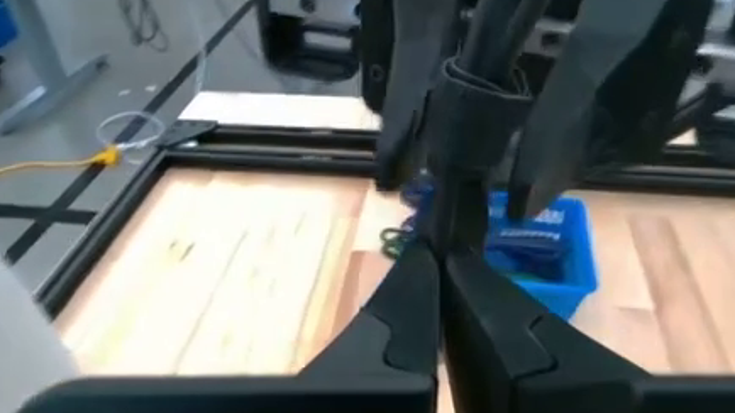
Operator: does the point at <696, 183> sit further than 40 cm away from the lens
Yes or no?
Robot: Yes.
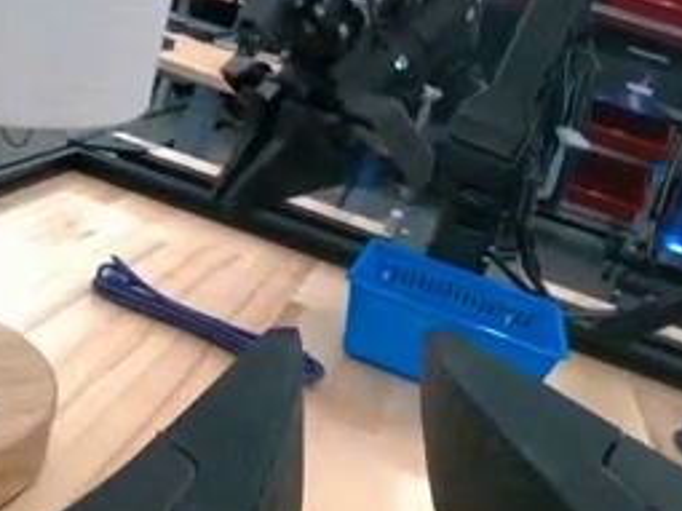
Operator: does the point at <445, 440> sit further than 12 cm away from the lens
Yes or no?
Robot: No.
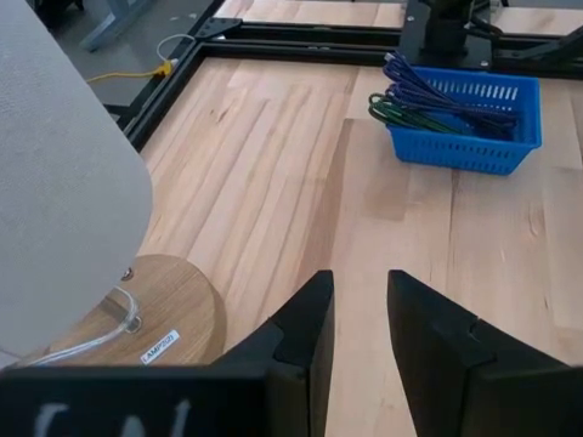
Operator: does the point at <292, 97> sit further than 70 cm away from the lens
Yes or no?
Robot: No.
